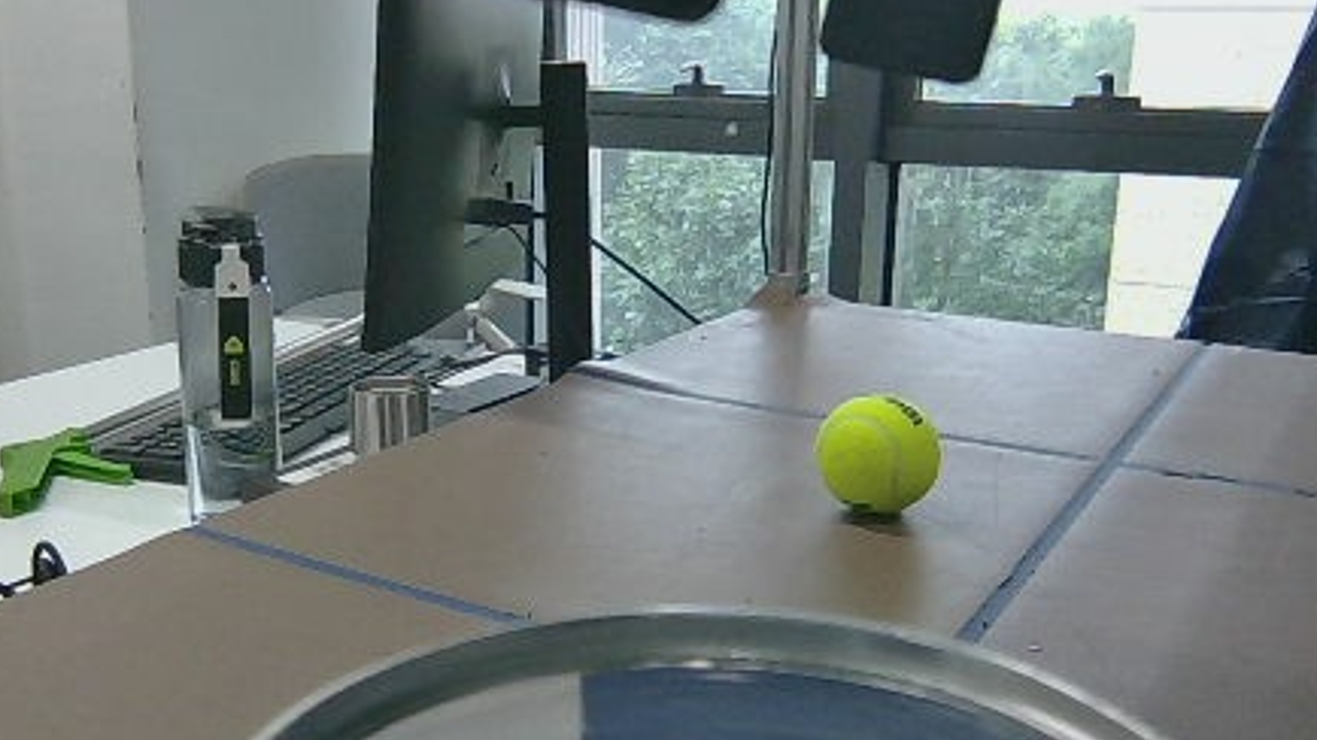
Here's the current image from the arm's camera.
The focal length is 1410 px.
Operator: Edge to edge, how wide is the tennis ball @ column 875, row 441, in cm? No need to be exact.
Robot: Around 6 cm, I'd say.
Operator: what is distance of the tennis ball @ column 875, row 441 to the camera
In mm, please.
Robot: Approximately 761 mm.
